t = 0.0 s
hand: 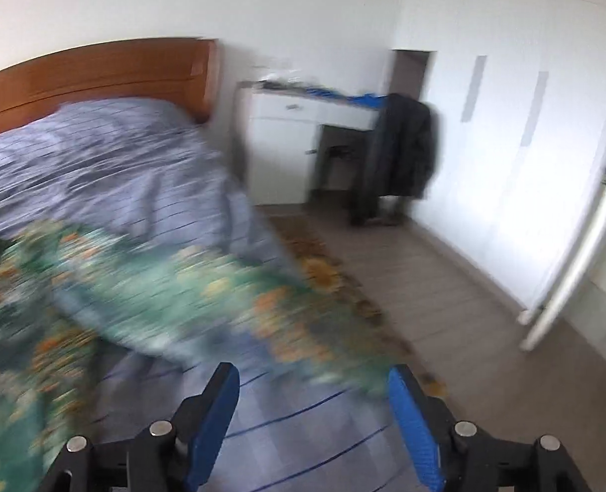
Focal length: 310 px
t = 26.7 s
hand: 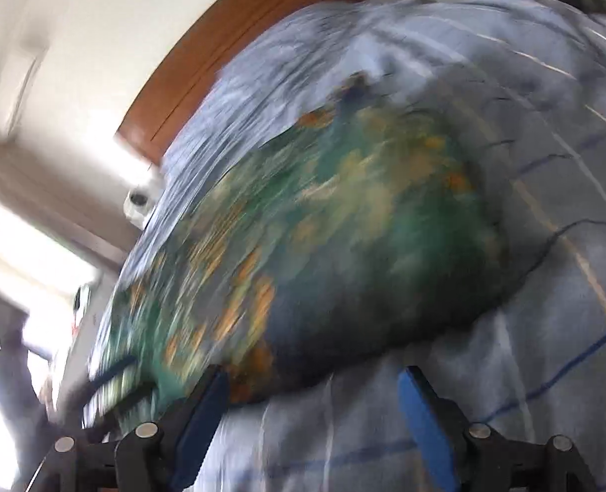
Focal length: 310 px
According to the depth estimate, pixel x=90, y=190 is 2121 millimeters from the camera.
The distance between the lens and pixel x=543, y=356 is 88 millimeters.
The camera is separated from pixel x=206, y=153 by 1075 millimeters.
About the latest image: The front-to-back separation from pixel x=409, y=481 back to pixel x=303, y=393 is 69 millimeters.
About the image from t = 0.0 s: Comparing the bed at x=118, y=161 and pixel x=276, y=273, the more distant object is the bed at x=118, y=161.
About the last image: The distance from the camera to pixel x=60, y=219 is 1829 millimeters.
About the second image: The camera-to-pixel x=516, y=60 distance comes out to 164 millimeters.
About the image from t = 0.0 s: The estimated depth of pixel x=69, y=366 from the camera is 220 millimeters.
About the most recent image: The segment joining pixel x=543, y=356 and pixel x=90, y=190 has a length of 2840 millimeters.
